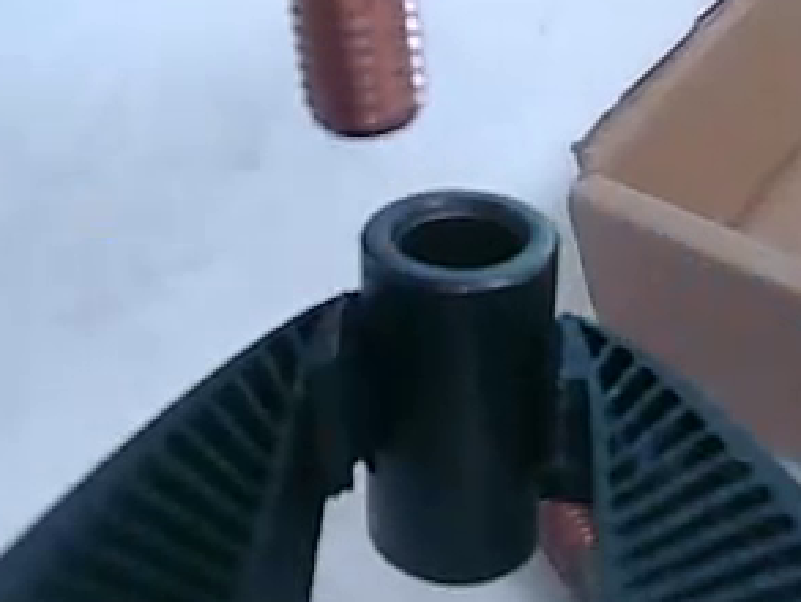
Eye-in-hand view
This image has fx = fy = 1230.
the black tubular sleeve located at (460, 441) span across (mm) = 19
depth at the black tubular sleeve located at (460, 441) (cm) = 11.8
